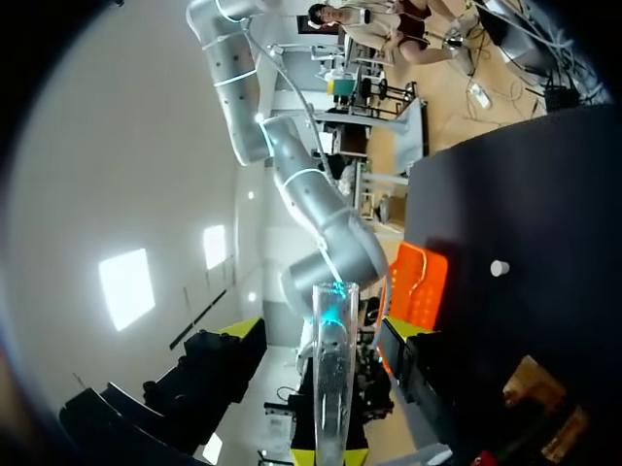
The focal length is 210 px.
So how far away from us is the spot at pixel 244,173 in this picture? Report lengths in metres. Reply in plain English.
Measured from the camera, the spot at pixel 244,173 is 3.71 meters away.

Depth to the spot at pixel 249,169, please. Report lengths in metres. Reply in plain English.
The range from the camera to the spot at pixel 249,169 is 3.94 meters.

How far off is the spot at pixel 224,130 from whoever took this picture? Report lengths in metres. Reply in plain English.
The spot at pixel 224,130 sits 2.72 meters from the camera.

